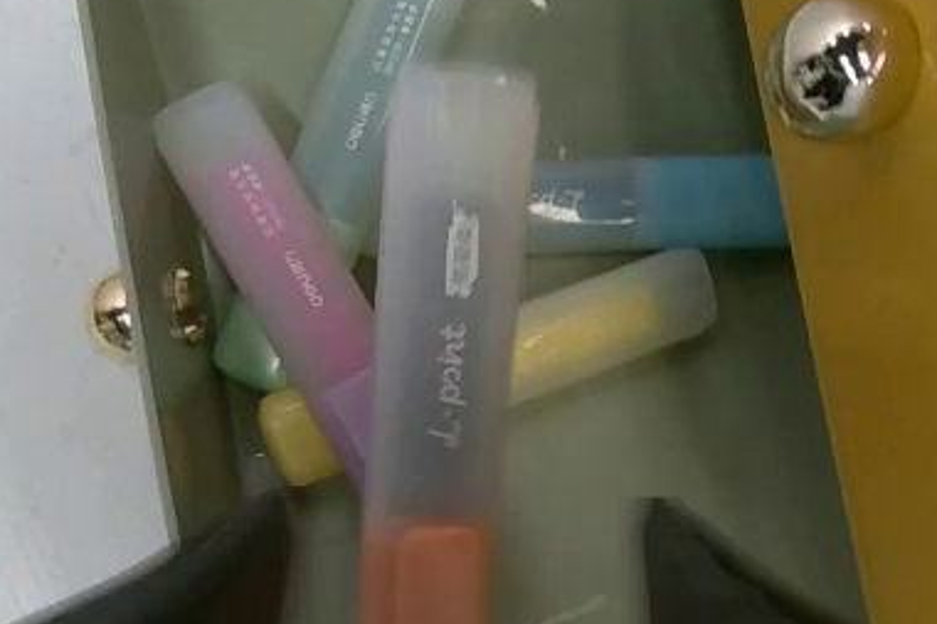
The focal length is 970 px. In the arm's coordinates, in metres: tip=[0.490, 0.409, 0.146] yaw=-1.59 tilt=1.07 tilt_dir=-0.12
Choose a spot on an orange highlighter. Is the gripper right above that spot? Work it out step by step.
Orange highlighter: pixel (442, 373)
Spot straight below the gripper: (449, 524)
Error right in the image ≈ -0.002 m
Error up in the image ≈ 0.025 m
Image right, in the arm's axes = (cos(yaw), sin(yaw)) = (cos(-1.59), sin(-1.59)) = (-0.019, -1.000)
Image up, in the arm's axes = (-sin(yaw), cos(yaw)) = (1.000, -0.019)
Move = error right × image right + error up × image up = -0.002 × (-0.019, -1.000) + 0.025 × (1.000, -0.019) = (0.025, 0.002) m
Target = tip + move = (0.490, 0.409) + (0.025, 0.002) = (0.515, 0.411) m
Distance to move = √(0.025² + 0.002²) = 0.025 m
Lined up (within 0.02 m)? 0.025 ≥ 0.02, so no
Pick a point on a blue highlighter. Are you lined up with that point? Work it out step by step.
Blue highlighter: pixel (664, 196)
Spot straight below the gripper: (449, 524)
Error right in the image ≈ 0.060 m
Error up in the image ≈ 0.087 m
Image right, in the arm's axes = (cos(yaw), sin(yaw)) = (cos(-1.59), sin(-1.59)) = (-0.019, -1.000)
Image up, in the arm's axes = (-sin(yaw), cos(yaw)) = (1.000, -0.019)
Move = error right × image right + error up × image up = 0.060 × (-0.019, -1.000) + 0.087 × (1.000, -0.019) = (0.086, -0.062) m
Target = tip + move = (0.490, 0.409) + (0.086, -0.062) = (0.576, 0.347) m
Distance to move = √(0.086² + (-0.062)²) = 0.106 m
Lined up (within 0.02 m)? 0.106 ≥ 0.02, so no
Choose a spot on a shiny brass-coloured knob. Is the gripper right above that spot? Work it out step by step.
Shiny brass-coloured knob: pixel (842, 60)
Spot straight below the gripper: (449, 524)
Error right in the image ≈ 0.051 m
Error up in the image ≈ 0.066 m
Image right, in the arm's axes = (cos(yaw), sin(yaw)) = (cos(-1.59), sin(-1.59)) = (-0.019, -1.000)
Image up, in the arm's axes = (-sin(yaw), cos(yaw)) = (1.000, -0.019)
Move = error right × image right + error up × image up = 0.051 × (-0.019, -1.000) + 0.066 × (1.000, -0.019) = (0.065, -0.052) m
Target = tip + move = (0.490, 0.409) + (0.065, -0.052) = (0.555, 0.357) m
Distance to move = √(0.065² + (-0.052)²) = 0.083 m
Lined up (within 0.02 m)? 0.083 ≥ 0.02, so no
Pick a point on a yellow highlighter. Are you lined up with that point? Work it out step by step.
Yellow highlighter: pixel (602, 324)
Spot straight below the gripper: (449, 524)
Error right in the image ≈ 0.045 m
Error up in the image ≈ 0.054 m
Image right, in the arm's axes = (cos(yaw), sin(yaw)) = (cos(-1.59), sin(-1.59)) = (-0.019, -1.000)
Image up, in the arm's axes = (-sin(yaw), cos(yaw)) = (1.000, -0.019)
Move = error right × image right + error up × image up = 0.045 × (-0.019, -1.000) + 0.054 × (1.000, -0.019) = (0.053, -0.046) m
Target = tip + move = (0.490, 0.409) + (0.053, -0.046) = (0.543, 0.363) m
Distance to move = √(0.053² + (-0.046)²) = 0.070 m
Lined up (within 0.02 m)? 0.070 ≥ 0.02, so no
